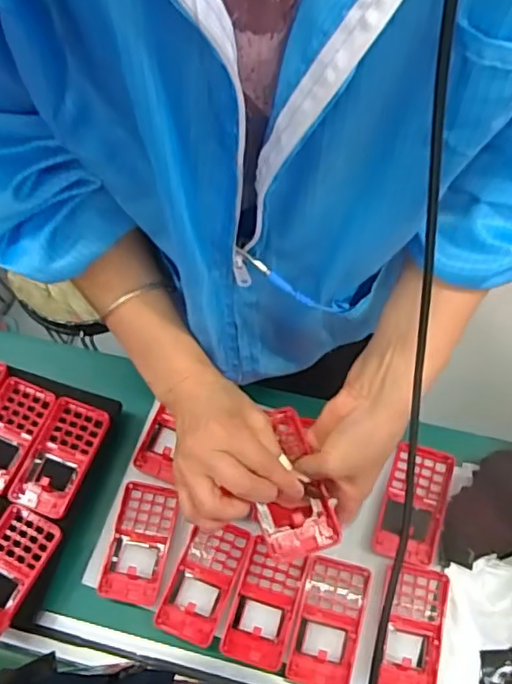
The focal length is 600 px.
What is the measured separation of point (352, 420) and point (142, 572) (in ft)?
0.96

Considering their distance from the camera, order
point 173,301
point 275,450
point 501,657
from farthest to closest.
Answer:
point 501,657, point 173,301, point 275,450

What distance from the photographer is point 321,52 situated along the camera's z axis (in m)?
0.28

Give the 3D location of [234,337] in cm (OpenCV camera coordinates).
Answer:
(-2.0, 0.1, 52.4)

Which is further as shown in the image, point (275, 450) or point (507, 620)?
point (507, 620)

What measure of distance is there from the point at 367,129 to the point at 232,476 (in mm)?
234

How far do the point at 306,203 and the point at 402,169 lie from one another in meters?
0.06

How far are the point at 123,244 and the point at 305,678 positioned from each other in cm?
43.2

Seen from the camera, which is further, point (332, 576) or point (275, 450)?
point (332, 576)

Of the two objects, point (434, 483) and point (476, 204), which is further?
point (434, 483)

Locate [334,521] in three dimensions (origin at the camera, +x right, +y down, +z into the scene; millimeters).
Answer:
(66, 153, 487)

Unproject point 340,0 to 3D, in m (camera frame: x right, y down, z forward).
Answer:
(0.033, -0.133, 0.270)

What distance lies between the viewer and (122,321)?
1.596 feet

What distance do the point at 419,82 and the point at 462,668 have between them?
52.2 centimetres

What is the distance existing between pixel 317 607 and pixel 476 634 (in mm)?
164

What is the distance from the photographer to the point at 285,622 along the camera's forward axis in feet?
1.85

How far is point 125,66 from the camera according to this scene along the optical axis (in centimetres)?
28.9

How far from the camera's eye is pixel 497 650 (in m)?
0.57

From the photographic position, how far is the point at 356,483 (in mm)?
472

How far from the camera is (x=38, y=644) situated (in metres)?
0.57

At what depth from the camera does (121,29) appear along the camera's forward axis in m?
0.27

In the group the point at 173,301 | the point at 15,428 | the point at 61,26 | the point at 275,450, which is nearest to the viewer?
the point at 61,26

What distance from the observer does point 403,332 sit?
0.46 metres
